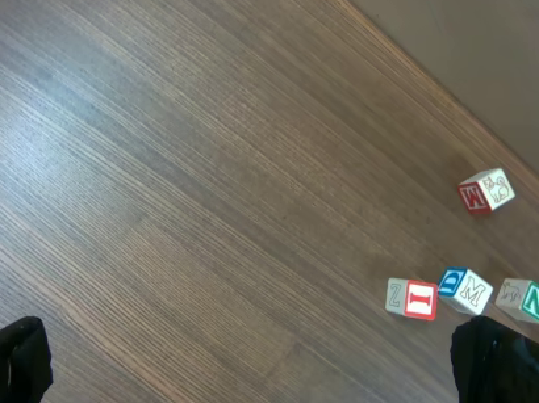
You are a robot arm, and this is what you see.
[request] For alignment with the topmost cube @ (487, 192), would you move the gripper left or right?
[reply] right
[request] How far forward must the end effector still travel before its fingertips come level with the topmost cube @ (487, 192)? Report lengths in inches.
[reply] 10.8
